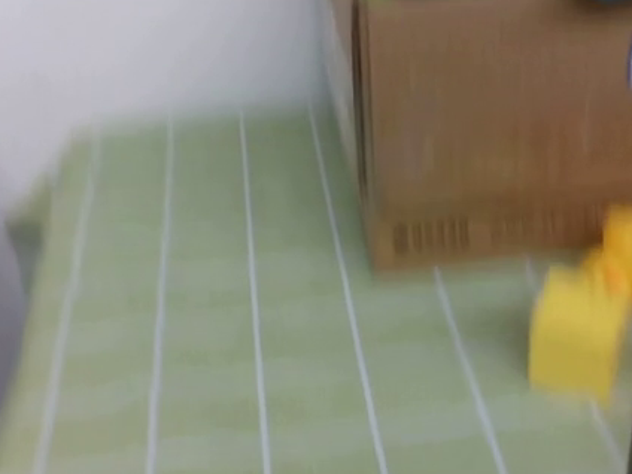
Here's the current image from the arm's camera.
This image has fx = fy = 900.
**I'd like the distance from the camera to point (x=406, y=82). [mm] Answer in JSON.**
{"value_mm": 402}

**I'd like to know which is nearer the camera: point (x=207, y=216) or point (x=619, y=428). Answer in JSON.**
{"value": "point (x=619, y=428)"}

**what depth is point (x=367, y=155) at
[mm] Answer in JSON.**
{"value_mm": 425}

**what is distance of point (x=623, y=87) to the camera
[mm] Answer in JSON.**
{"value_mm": 414}

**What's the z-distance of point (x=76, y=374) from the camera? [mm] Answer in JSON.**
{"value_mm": 430}

